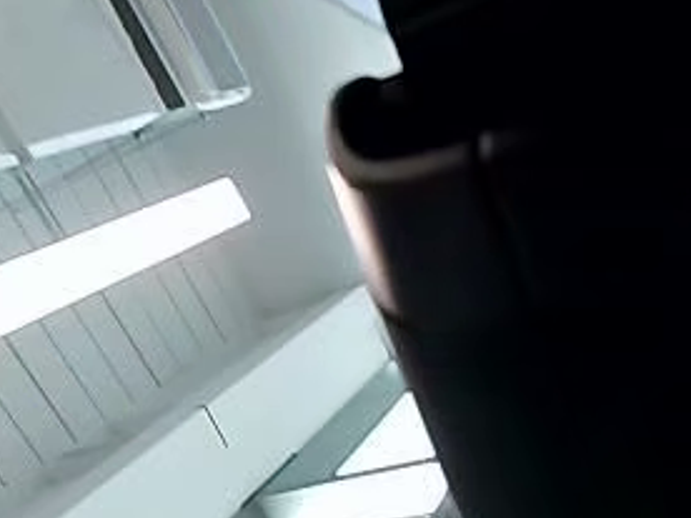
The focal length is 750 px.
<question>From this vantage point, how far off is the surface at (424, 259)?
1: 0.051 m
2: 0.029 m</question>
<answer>1</answer>
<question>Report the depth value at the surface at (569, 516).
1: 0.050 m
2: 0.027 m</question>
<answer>1</answer>
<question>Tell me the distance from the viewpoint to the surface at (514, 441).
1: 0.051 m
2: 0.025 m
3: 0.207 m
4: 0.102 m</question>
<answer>1</answer>
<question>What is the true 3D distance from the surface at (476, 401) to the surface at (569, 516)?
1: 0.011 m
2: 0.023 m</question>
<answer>1</answer>
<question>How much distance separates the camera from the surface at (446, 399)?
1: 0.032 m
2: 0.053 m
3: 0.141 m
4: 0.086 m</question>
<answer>2</answer>
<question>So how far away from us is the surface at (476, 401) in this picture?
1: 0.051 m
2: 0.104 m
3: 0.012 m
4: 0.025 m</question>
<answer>1</answer>
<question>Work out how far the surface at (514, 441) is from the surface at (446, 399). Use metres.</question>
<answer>0.006 m.</answer>
